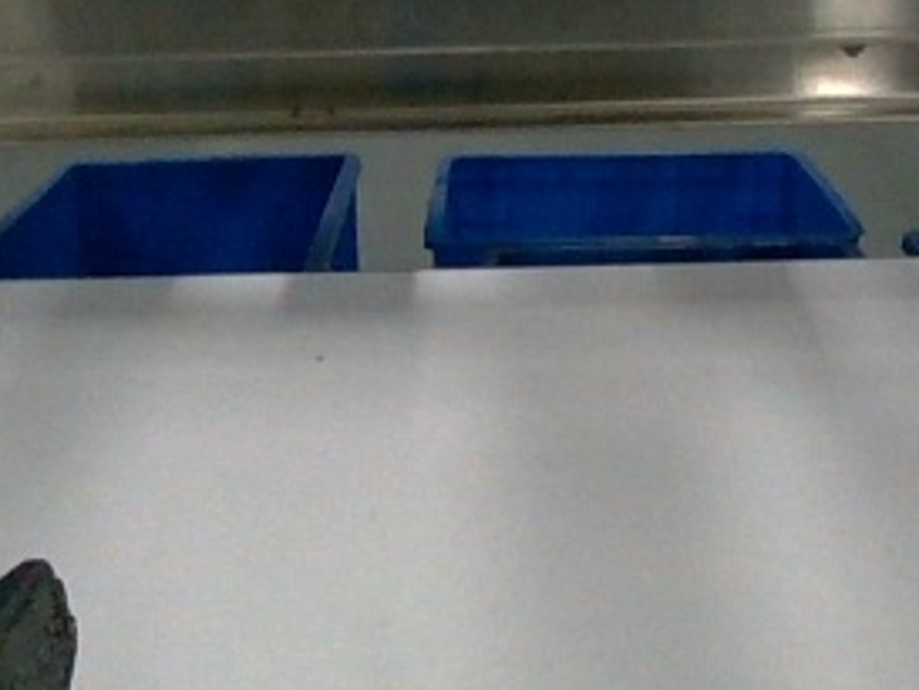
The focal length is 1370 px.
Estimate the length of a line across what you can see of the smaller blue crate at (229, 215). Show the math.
Real size ≈ 34.7 cm
Endpoints: (3, 223), (356, 211)
Size in the image = √((356 - 3)² + (223 - 211)²) = 353 px
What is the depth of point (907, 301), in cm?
56.8
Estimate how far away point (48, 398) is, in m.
0.52
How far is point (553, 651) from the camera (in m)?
0.40
